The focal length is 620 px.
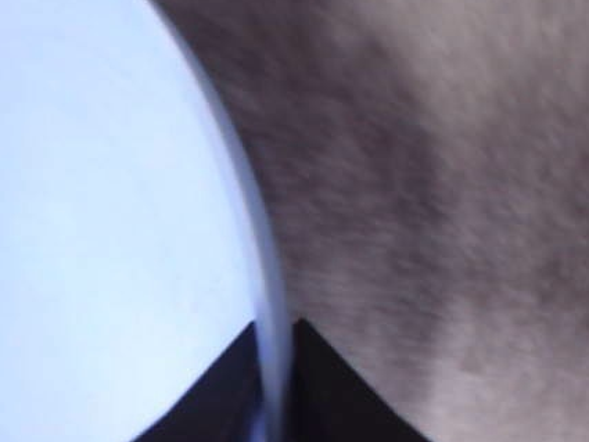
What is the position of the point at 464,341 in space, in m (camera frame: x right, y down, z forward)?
(0.035, 0.025, 0.131)

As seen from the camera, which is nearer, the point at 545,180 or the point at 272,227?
the point at 545,180

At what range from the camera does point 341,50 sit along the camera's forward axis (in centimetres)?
13.1

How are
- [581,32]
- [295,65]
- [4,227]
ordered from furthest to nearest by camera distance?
[4,227] > [295,65] > [581,32]

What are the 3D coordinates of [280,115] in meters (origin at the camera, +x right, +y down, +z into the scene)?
(-0.003, -0.024, 0.140)

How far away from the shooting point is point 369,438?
81mm

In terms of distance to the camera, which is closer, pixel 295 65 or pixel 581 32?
pixel 581 32

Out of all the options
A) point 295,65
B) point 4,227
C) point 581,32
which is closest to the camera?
point 581,32

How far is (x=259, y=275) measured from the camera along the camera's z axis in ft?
0.452

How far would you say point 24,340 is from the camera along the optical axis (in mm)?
183

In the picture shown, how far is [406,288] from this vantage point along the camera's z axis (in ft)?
0.443

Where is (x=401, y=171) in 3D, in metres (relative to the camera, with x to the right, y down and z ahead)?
(0.022, -0.010, 0.130)

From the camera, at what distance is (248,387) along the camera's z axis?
9.5 centimetres

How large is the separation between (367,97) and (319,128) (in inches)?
0.51

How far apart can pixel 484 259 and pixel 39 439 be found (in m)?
0.135

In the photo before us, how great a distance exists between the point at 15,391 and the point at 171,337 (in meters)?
0.070

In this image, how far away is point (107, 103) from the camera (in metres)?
0.148

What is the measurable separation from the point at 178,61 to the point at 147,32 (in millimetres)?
11

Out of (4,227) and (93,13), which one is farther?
(4,227)

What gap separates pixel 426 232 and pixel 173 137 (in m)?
0.059

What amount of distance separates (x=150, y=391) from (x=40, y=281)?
0.048m

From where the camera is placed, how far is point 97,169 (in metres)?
0.154

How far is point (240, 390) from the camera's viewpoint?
0.306 feet
